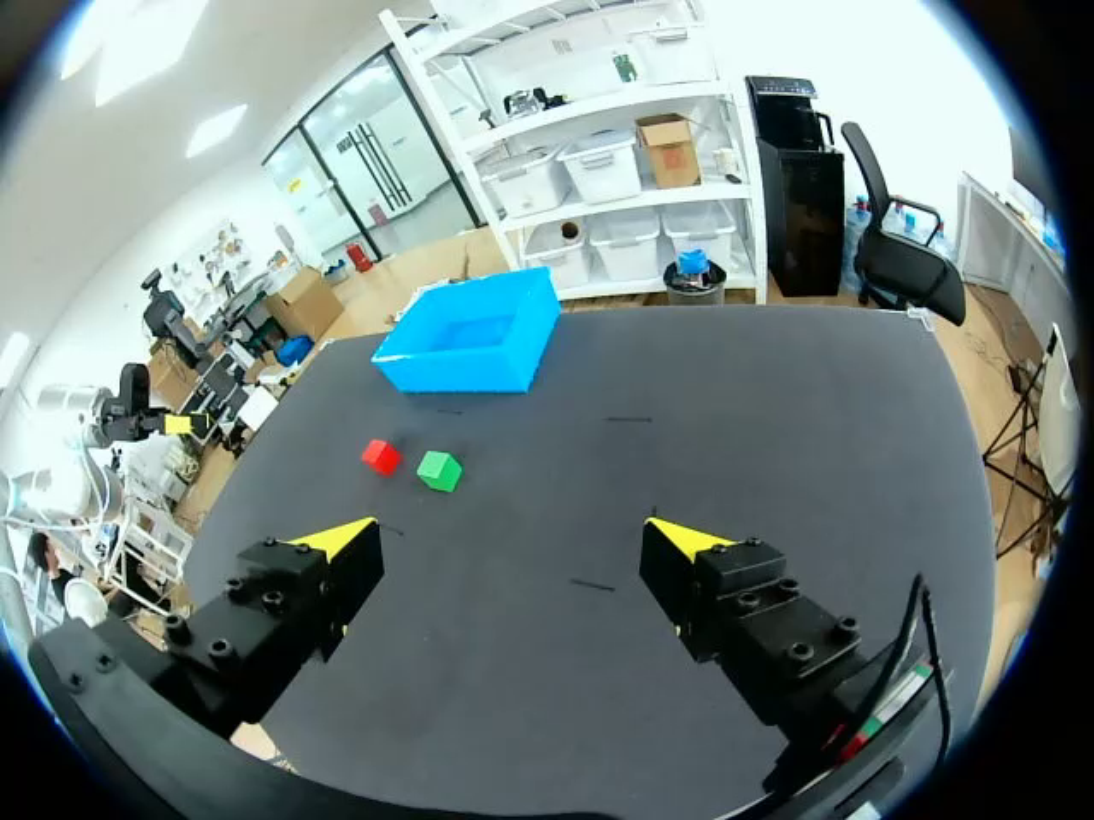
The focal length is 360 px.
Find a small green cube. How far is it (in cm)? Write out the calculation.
Pixel: (438, 468)
Opposite edges: (421, 462), (459, 481)
Apparent size = sqrt((459 - 421)^2 + (481 - 462)^2) = 42 px
Physical size: about 4.4 cm
Depth = focal length * physical size / apparent size = 360 * 4.4 / 42 = 37.7 cm
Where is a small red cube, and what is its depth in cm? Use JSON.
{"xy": [382, 456], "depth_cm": 39.9}
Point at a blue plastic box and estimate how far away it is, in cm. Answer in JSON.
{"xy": [472, 337], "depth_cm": 54.0}
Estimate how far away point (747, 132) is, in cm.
79.5
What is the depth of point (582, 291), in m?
1.617
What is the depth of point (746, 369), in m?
0.319
